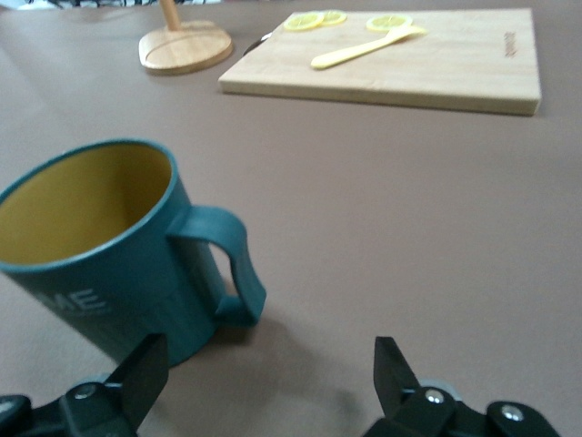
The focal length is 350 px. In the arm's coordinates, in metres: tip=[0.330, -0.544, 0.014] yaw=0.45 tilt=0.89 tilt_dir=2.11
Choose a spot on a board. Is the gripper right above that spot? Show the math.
Board: at (390, 59)
Going straight down, the gripper lands at: (279, 375)
Offset right in the picture ≈ 0.121 m
Offset up in the picture ≈ 0.330 m
Picture right, in the arm's axes = (cos(yaw), sin(yaw)) = (cos(0.45), sin(0.45)) = (0.900, 0.435)
Picture up, in the arm's axes = (-sin(yaw), cos(yaw)) = (-0.435, 0.900)
Move = offset right * picture right + offset up * picture up = 0.121 * (0.900, 0.435) + 0.330 * (-0.435, 0.900) = (-0.035, 0.350) m
New position = tip + move = (0.330, -0.544) + (-0.035, 0.350) = (0.295, -0.194) m
Length of the move = sqrt((-0.035)^2 + 0.350^2) = 0.352 m
Lined up (within 0.02 m)? 0.352 >= 0.02, so no
